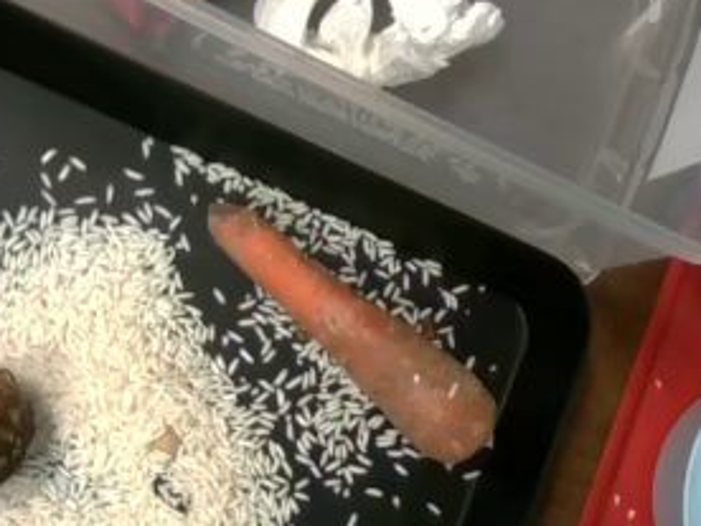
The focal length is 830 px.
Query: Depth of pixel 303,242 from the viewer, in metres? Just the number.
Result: 0.325
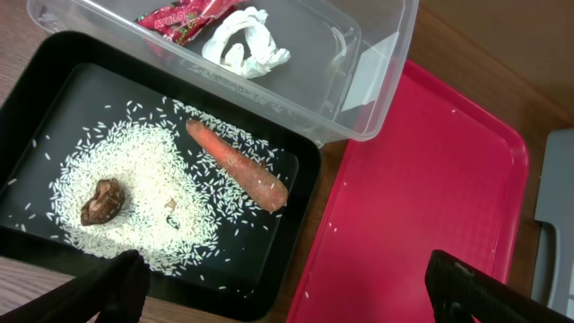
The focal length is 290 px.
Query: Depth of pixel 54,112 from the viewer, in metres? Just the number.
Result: 0.269
